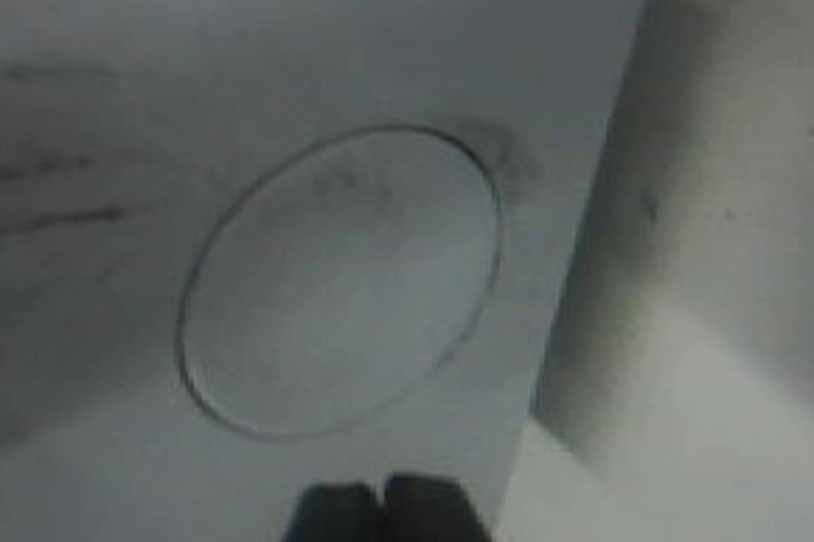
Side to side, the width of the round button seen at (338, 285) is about 38 millimetres.
